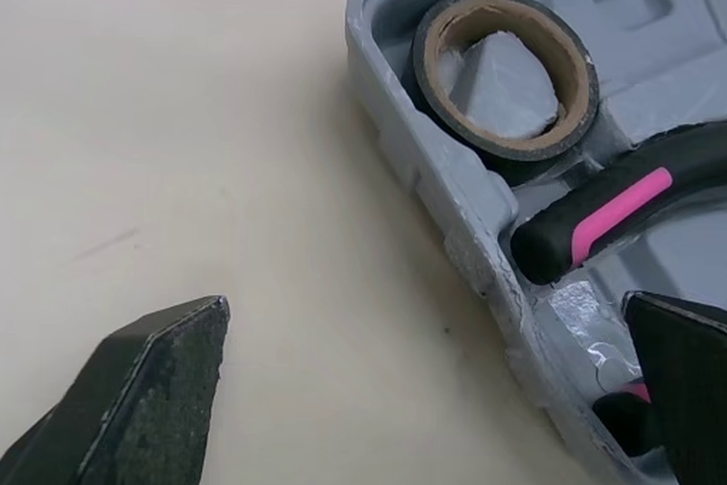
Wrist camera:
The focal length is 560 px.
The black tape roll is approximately 41 millimetres in width.
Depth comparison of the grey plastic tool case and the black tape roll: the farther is the grey plastic tool case.
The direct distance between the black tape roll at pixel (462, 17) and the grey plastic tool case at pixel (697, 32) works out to 65 millimetres.
